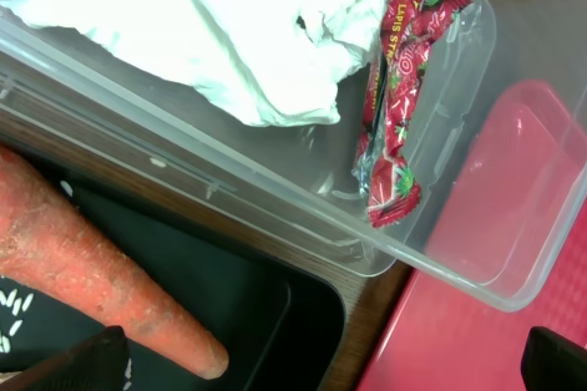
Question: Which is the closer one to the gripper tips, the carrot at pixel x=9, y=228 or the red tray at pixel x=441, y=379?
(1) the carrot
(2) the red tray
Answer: 1

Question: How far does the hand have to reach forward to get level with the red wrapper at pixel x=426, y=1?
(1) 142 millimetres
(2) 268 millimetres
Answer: 1

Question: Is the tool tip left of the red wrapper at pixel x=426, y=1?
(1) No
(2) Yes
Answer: 2

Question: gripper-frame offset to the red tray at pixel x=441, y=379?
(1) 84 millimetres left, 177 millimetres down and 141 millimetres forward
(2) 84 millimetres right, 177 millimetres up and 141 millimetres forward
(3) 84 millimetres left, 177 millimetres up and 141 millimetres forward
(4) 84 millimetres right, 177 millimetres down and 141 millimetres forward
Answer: 4

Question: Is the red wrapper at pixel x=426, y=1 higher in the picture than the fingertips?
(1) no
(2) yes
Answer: 2

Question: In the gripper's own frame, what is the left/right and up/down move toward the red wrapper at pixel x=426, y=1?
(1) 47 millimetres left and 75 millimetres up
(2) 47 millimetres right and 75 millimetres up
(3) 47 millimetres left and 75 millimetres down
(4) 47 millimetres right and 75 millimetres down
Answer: 2

